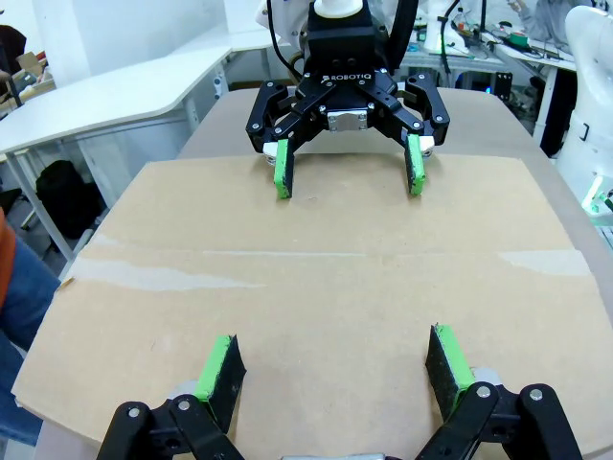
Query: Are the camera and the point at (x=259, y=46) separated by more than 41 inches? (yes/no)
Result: Yes.
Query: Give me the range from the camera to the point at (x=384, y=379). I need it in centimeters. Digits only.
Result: 13.7
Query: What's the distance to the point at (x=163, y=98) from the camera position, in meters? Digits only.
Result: 0.759
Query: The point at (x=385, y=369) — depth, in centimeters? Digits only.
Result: 14.0
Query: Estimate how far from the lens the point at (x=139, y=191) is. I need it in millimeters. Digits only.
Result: 263
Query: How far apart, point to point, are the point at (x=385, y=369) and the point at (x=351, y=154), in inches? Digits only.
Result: 7.5
